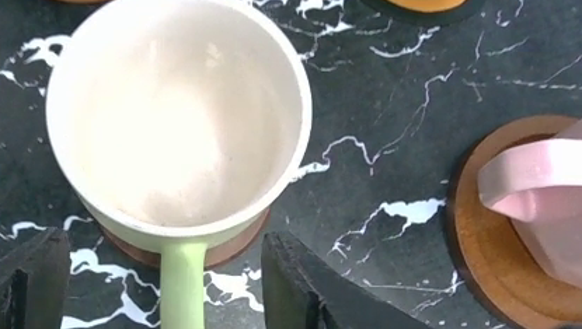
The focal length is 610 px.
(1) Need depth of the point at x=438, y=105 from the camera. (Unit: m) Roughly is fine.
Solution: approx. 0.32m
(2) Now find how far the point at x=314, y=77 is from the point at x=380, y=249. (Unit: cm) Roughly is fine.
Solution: approx. 9cm
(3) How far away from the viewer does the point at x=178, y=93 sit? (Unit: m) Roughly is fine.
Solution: approx. 0.24m
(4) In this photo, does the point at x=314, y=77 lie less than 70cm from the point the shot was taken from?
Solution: yep
